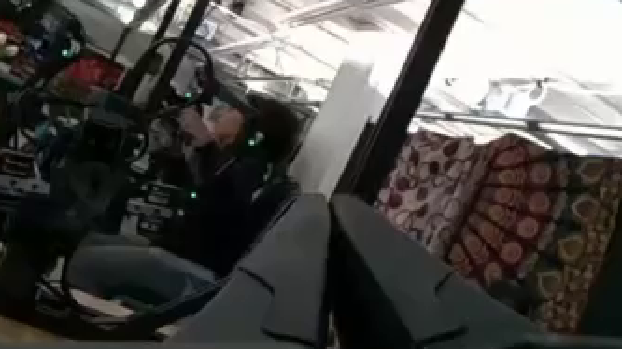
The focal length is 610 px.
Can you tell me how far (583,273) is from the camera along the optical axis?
2.46 meters

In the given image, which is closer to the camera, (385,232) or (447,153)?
(385,232)

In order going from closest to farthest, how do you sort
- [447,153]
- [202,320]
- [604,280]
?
[202,320] → [604,280] → [447,153]

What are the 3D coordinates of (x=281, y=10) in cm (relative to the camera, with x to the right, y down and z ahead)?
(-27.7, -151.9, 548.6)

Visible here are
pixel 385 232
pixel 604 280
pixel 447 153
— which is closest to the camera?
pixel 385 232

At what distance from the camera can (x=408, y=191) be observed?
3.77 metres

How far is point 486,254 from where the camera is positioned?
9.366ft

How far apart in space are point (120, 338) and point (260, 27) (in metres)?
4.95

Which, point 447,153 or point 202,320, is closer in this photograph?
point 202,320

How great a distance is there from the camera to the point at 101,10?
512.5cm

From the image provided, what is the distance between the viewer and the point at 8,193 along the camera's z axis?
562mm

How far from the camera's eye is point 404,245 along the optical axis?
0.08 meters

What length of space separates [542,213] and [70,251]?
2345mm

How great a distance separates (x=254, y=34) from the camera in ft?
17.84

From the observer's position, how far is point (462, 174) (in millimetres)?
3301

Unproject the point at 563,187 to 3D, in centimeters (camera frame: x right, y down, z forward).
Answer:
(107.3, 5.1, 265.0)

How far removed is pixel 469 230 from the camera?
299.2 cm

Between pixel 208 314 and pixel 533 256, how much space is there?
2783 millimetres

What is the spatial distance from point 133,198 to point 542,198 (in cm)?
240.8

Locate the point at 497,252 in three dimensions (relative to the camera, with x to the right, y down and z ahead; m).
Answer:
(0.835, 0.347, 2.805)

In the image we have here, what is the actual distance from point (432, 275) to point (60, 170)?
21.73 inches

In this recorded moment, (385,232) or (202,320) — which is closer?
(202,320)

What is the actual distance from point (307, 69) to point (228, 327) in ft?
18.36
